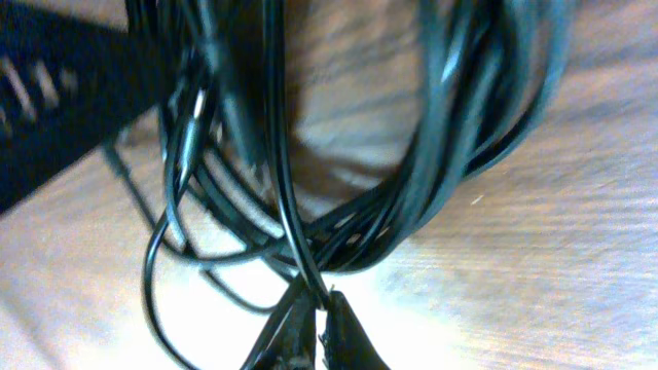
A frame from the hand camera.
Looking through the camera, the surface at x=540, y=324 is about 0.09 m away.
The surface at x=407, y=318 is at a depth of 0.11 m.
Along the camera's viewing axis, the surface at x=647, y=190 is 0.07 m out.
The vector from the surface at x=216, y=209 to the surface at x=309, y=216 has a length of 0.04 m.
From the viewpoint of this photo, the surface at x=309, y=216 is 0.12 m away.
